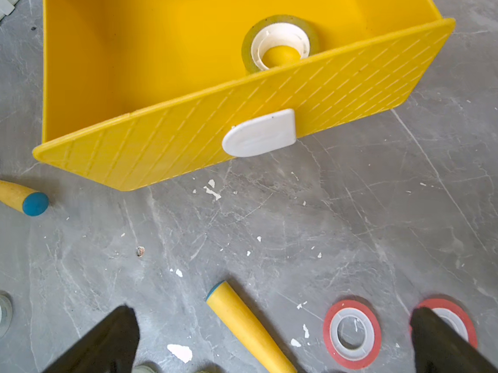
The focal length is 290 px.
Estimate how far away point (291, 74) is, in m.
0.120
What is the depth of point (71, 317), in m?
0.297
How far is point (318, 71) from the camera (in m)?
0.122
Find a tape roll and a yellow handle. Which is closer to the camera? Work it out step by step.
Tape roll: pixel (279, 31), depth ≈ 18.4 cm
Yellow handle: pixel (225, 301), depth ≈ 26.7 cm
Comparison: 18.4 < 26.7
Answer: tape roll
